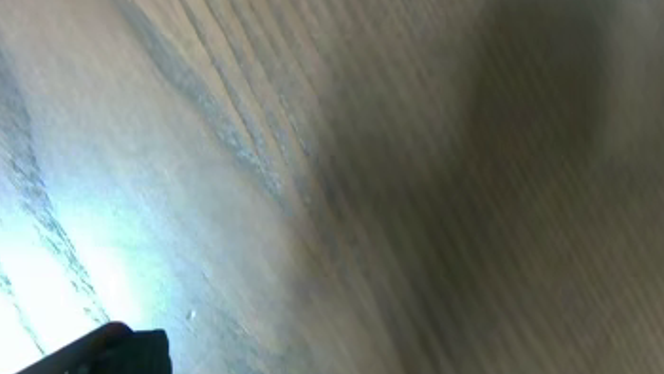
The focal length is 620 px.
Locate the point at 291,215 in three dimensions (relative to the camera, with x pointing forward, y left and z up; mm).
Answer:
(225, 13, -10)

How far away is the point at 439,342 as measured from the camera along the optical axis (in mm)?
232

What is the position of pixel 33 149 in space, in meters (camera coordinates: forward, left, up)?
(0.217, 0.094, 0.013)

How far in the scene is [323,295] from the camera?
0.746 ft

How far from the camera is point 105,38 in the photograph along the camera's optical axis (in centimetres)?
21.8

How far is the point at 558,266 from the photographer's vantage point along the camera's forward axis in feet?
0.775

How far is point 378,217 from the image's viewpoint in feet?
0.750

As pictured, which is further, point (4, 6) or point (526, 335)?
point (526, 335)

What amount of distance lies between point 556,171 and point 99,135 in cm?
16.6

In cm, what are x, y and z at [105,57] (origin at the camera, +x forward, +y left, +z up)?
(21.8, 7.4, 4.3)

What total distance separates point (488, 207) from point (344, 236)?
56 mm

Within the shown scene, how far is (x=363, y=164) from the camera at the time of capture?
22.8 centimetres

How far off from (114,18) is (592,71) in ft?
0.589

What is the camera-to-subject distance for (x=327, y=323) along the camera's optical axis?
227mm

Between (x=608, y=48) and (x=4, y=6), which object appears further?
(x=608, y=48)

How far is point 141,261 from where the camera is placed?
0.221 meters

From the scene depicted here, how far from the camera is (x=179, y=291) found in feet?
0.730

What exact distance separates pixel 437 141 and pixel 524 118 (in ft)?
0.122

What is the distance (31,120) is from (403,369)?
0.151 meters

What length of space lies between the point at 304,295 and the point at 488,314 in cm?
7.0
